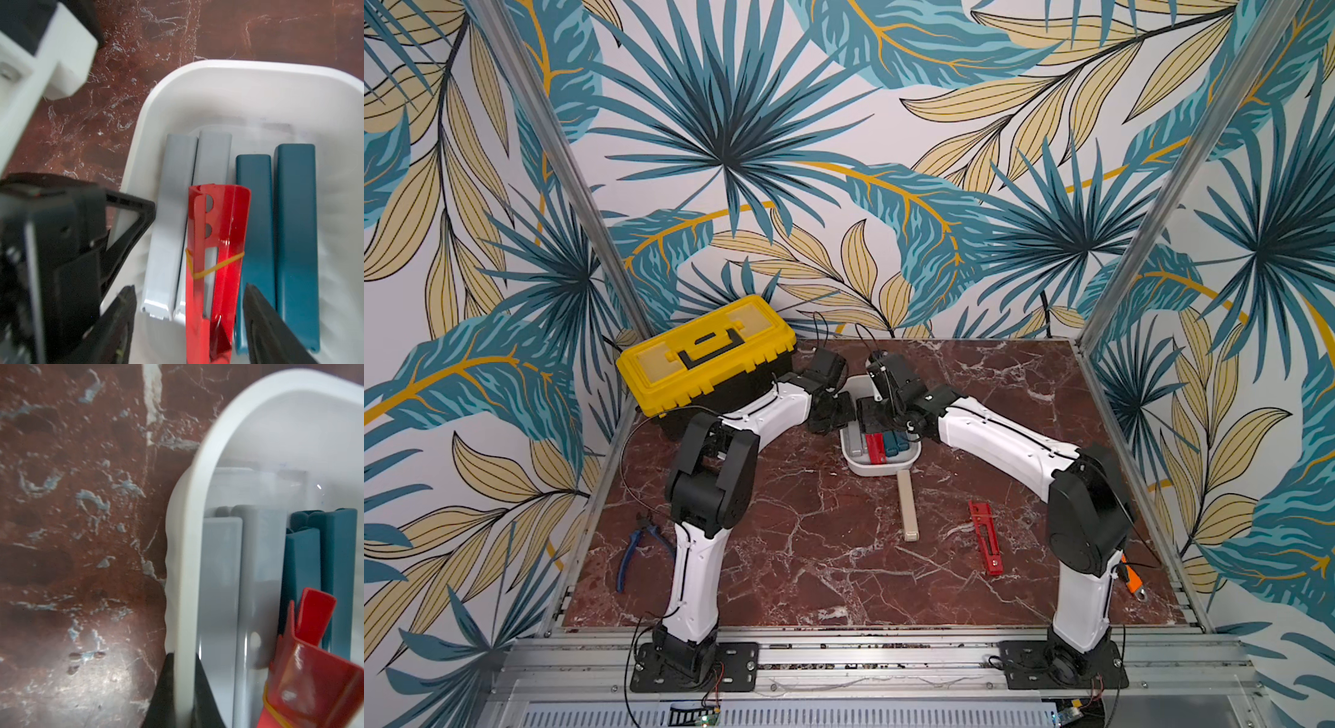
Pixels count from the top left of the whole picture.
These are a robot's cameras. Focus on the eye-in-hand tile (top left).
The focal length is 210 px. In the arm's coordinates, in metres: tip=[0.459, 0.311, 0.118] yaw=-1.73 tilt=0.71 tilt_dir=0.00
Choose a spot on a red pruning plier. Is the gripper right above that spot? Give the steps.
Red pruning plier: at (216, 220)
Going straight down, the gripper lands at: (196, 279)
Error right in the image ≈ 0.013 m
Error up in the image ≈ 0.034 m
Image right, in the arm's axes = (cos(yaw), sin(yaw)) = (cos(-1.73), sin(-1.73)) = (-0.159, -0.987)
Image up, in the arm's axes = (-sin(yaw), cos(yaw)) = (0.987, -0.159)
Move = error right × image right + error up × image up = 0.013 × (-0.159, -0.987) + 0.034 × (0.987, -0.159) = (0.031, -0.018) m
New position = tip + move = (0.459, 0.311) + (0.031, -0.018) = (0.490, 0.293) m
Distance to move = √(0.031² + (-0.018)²) = 0.036 m
Lined up (within 0.02 m)? 0.036 ≥ 0.02, so no
